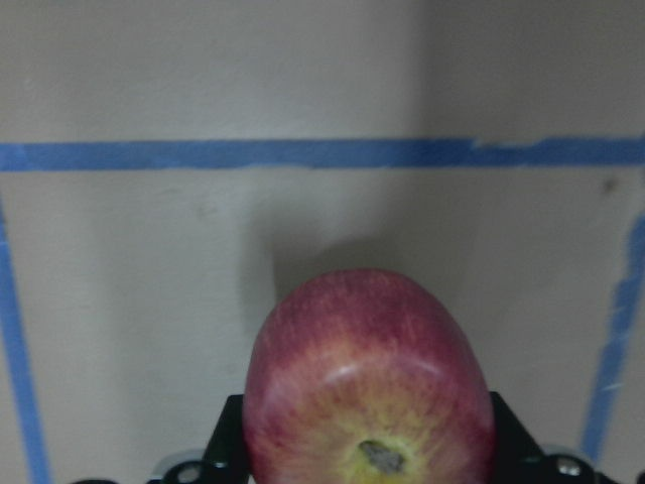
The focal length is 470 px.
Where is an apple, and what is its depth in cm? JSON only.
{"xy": [366, 392], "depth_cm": 10.9}
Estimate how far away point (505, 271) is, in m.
0.18
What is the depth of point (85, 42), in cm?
15.5
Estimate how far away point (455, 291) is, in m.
0.18
